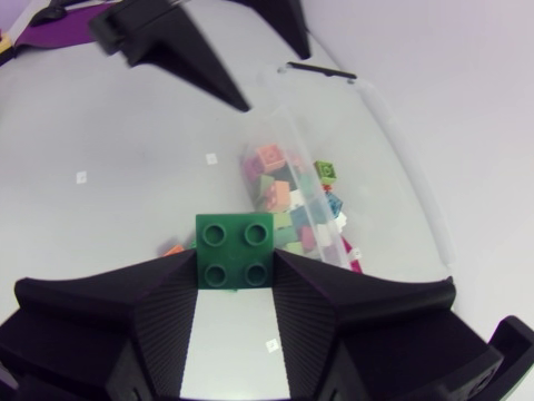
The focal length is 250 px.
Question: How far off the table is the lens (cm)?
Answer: Approx. 32.0 cm

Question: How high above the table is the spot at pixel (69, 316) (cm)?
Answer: Approx. 27.2 cm

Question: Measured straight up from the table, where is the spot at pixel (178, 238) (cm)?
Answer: Approx. 0.0 cm

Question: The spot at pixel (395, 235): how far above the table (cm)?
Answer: Approx. 6.5 cm

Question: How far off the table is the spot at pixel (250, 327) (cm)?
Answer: Approx. 0.0 cm

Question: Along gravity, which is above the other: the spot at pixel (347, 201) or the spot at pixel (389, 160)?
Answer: The spot at pixel (389, 160)

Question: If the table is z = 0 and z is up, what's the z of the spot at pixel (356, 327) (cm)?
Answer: Approx. 28.4 cm

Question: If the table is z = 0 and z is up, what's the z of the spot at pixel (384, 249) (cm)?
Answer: Approx. 4.7 cm

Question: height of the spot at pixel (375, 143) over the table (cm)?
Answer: Approx. 13.3 cm

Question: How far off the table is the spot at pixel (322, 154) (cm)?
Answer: Approx. 3.8 cm

